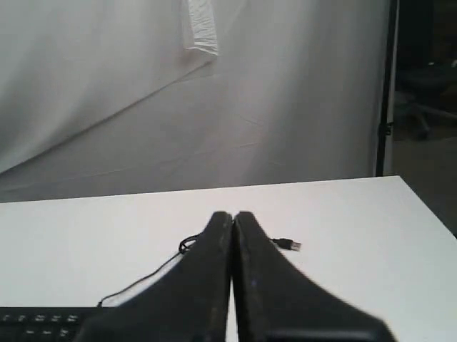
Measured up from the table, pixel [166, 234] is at 0 millimeters.
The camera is 312 millimeters above the table.
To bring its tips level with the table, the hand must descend 235 millimeters.
